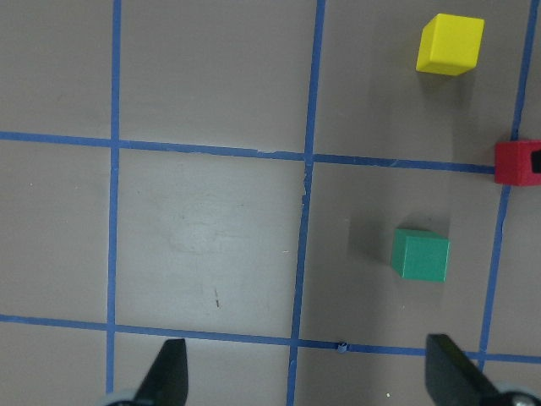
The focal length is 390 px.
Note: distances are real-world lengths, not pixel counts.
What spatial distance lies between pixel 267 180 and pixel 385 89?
0.18 metres

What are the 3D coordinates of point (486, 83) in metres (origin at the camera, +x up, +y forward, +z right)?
(0.142, 0.458, 0.250)

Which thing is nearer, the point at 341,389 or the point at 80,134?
the point at 80,134

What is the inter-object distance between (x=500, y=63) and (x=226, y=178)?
0.35 metres

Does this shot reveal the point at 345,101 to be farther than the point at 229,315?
No

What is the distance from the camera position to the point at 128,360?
51.6 centimetres

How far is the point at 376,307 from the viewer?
0.50 m

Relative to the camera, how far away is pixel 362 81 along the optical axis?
1.516 ft

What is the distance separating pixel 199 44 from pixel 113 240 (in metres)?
0.26

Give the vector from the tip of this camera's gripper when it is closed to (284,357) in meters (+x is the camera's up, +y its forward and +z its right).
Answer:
(-0.141, 0.349, 0.003)

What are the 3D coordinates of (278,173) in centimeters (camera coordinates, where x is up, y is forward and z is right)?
(3.8, 47.9, 0.7)

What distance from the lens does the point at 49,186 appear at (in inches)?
19.28

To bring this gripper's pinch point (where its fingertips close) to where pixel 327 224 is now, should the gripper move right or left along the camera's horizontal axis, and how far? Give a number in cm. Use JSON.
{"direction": "right", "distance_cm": 5.5}

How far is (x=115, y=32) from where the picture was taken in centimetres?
46.4

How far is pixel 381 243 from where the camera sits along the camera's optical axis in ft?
1.59

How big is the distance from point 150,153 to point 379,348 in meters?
0.38

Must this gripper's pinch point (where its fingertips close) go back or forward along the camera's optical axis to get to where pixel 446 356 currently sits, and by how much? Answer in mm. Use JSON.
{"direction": "back", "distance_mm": 33}

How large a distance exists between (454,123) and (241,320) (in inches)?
14.04

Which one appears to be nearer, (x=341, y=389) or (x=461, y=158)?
(x=461, y=158)

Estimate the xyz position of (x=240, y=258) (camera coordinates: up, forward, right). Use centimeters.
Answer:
(-6.8, 49.4, -4.1)

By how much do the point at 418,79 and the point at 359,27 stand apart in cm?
9.1

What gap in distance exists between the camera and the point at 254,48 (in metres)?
0.46

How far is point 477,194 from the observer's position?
47.4 centimetres

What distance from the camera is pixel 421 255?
0.43 m

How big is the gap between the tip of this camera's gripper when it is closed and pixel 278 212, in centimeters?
32.9
